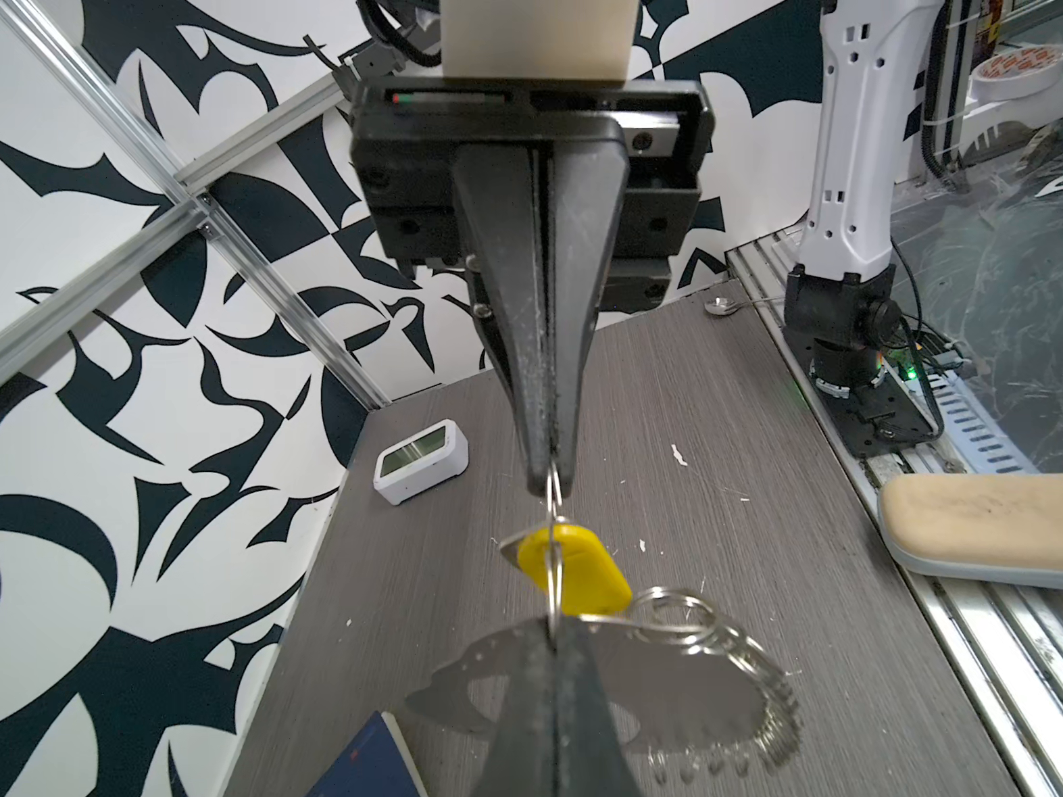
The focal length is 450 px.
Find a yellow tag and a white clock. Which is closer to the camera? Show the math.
Yellow tag: at (576, 568), depth ≈ 11.1 cm
White clock: at (422, 460), depth ≈ 65.6 cm
Depths: 11.1 < 65.6
Answer: yellow tag
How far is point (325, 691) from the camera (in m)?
0.526
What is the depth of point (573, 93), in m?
0.130
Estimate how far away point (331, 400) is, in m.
0.862
